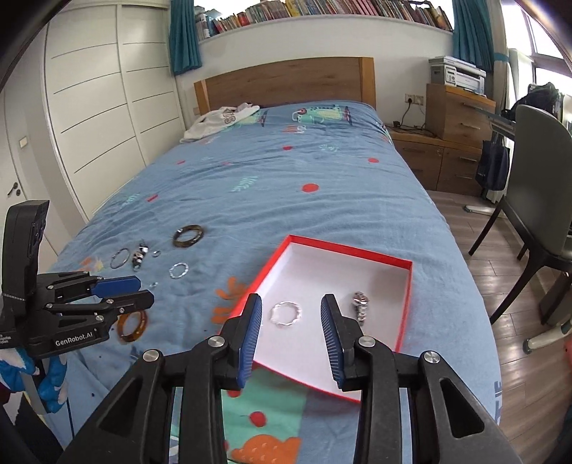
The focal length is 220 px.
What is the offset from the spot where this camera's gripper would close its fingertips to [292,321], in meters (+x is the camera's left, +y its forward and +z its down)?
(0.000, 0.160, 0.070)

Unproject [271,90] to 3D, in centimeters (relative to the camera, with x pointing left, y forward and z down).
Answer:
(16.2, 150.4, -126.7)

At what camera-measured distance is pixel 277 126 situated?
3.996 ft

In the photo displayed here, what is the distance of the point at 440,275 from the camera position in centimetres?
30.3

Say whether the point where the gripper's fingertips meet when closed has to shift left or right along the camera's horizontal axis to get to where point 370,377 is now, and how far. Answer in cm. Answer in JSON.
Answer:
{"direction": "right", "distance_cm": 2.4}

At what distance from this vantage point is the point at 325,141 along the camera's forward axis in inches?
35.06

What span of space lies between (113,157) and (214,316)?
1594mm

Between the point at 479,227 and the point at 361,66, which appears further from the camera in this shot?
the point at 361,66

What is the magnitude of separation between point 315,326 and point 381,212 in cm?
28.9

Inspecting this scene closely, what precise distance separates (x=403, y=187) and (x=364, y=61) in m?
1.421

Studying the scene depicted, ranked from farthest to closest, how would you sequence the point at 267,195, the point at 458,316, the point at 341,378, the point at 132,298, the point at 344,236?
the point at 267,195 > the point at 344,236 > the point at 458,316 > the point at 132,298 > the point at 341,378

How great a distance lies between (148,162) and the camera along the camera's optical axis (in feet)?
4.889

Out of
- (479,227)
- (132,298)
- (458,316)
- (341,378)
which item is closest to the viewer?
(341,378)

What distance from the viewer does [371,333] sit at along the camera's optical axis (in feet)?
0.837

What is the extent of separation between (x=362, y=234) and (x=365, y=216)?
60mm

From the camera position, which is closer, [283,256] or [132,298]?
[132,298]

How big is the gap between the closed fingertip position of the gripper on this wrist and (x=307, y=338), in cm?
16.6

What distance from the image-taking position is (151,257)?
16.95 inches

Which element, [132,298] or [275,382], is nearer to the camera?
[132,298]

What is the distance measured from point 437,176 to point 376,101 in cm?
78.4

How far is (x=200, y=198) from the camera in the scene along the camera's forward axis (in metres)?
0.593

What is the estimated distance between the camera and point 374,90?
4.382 feet

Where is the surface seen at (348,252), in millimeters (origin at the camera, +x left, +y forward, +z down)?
(-89, 332, 14)

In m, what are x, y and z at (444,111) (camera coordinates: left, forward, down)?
(-1.079, 1.061, -0.932)

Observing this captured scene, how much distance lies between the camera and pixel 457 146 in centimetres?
116.1

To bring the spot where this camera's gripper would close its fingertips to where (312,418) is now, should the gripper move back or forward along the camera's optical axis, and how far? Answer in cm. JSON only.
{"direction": "forward", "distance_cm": 5.3}

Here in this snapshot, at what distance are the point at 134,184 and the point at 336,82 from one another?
1574mm
